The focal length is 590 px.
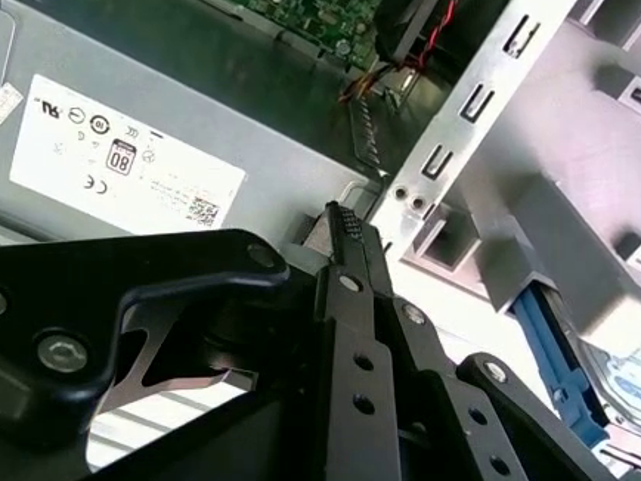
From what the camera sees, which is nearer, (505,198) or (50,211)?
(50,211)

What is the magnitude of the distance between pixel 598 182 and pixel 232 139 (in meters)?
0.265

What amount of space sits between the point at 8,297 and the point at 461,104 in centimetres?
14.5

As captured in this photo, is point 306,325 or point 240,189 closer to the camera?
point 306,325

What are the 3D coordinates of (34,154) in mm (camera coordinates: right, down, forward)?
(-102, -31, 207)

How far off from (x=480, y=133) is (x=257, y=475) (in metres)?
0.144

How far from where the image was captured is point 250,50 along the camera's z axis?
0.928ft

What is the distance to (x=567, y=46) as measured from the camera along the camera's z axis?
0.335 m

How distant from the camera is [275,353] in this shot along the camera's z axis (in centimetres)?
11.2

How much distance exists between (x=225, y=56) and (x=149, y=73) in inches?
2.42

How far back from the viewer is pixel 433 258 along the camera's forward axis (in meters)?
0.356

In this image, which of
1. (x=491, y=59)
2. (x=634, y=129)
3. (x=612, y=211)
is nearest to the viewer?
(x=491, y=59)

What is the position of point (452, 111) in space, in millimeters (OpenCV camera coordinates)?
(41, -40, 185)

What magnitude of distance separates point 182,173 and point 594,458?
16.0 centimetres

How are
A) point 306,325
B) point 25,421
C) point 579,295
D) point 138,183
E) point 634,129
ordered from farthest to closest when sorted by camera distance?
point 634,129 > point 579,295 > point 138,183 > point 306,325 > point 25,421

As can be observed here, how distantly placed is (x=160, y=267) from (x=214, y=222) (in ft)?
0.401

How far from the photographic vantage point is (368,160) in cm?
22.4

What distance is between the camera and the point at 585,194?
1.234 ft

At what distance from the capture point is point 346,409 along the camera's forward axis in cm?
7.9

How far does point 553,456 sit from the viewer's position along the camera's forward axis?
0.097m

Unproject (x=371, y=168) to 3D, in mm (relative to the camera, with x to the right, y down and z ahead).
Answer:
(19, -26, 219)

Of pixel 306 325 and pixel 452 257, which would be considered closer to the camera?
pixel 306 325

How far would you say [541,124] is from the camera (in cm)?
35.6
